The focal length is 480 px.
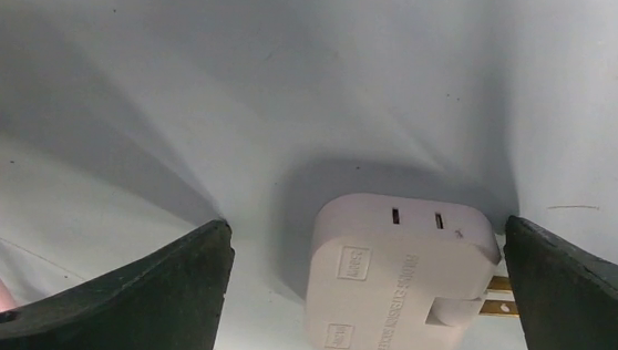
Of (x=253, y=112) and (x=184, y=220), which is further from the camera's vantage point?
(x=184, y=220)

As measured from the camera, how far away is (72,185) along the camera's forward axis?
0.151 m

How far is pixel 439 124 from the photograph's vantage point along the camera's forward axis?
123 millimetres

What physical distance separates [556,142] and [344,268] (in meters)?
0.069

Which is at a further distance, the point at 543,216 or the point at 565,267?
the point at 543,216

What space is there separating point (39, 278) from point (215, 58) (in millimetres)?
115

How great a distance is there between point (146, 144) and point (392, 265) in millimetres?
77

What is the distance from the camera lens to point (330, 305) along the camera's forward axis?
14.9 cm

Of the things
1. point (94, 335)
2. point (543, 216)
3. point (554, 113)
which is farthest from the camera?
point (543, 216)

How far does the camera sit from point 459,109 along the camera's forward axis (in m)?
0.120

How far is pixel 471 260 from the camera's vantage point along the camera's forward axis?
0.434 feet

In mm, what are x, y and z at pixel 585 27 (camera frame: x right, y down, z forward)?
(64, -34, 103)

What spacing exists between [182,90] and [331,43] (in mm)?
41

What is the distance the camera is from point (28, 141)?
0.142 metres

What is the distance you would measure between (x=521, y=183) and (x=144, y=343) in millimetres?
105

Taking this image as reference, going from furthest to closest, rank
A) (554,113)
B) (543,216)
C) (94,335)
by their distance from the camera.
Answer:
1. (543,216)
2. (554,113)
3. (94,335)

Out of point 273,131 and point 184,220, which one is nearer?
point 273,131

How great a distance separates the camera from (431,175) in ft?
0.441

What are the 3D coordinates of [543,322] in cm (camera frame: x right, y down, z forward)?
(5.8, 3.7, 11.1)

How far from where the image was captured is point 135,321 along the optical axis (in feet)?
0.307

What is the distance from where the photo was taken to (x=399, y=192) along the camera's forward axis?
140mm

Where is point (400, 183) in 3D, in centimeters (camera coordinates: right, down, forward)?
(2.7, 0.2, 13.7)

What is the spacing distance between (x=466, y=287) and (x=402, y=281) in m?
0.020
